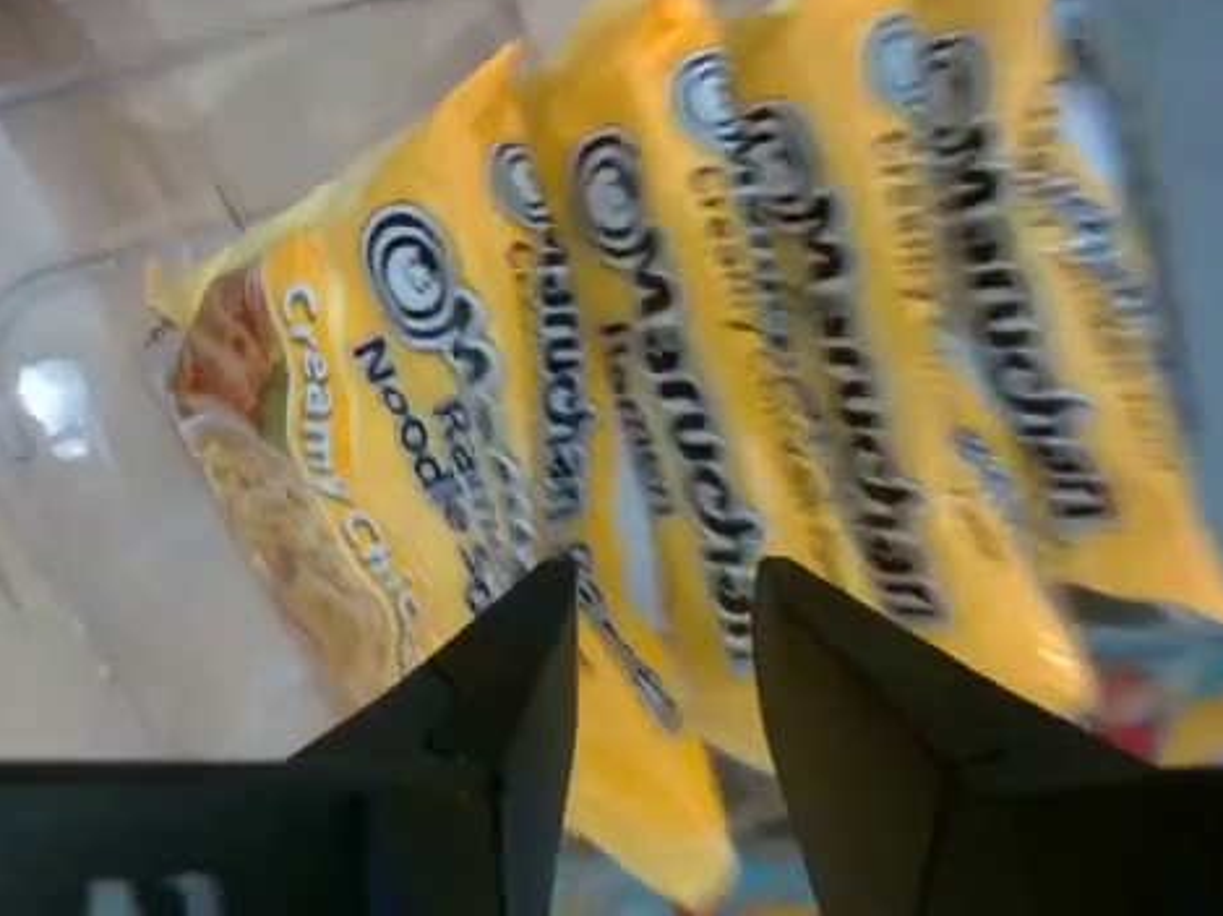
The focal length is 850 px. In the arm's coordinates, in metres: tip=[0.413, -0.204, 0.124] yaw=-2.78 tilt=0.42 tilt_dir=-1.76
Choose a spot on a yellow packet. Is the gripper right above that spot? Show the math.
Yellow packet: at (911, 429)
Spot straight below the gripper: (517, 514)
Gap right in the image: about 0.046 m
Gap up in the image: about 0.022 m
Image right, in the arm's axes = (cos(yaw), sin(yaw)) = (cos(-2.78), sin(-2.78)) = (-0.935, -0.354)
Image up, in the arm's axes = (-sin(yaw), cos(yaw)) = (0.354, -0.935)
Move = gap right * image right + gap up * image up = 0.046 * (-0.935, -0.354) + 0.022 * (0.354, -0.935) = (-0.035, -0.037) m
Target = tip + move = (0.413, -0.204) + (-0.035, -0.037) = (0.378, -0.241) m
Distance to move = sqrt((-0.035)^2 + (-0.037)^2) = 0.051 m
Lined up (within 0.02 m)? 0.051 >= 0.02, so no
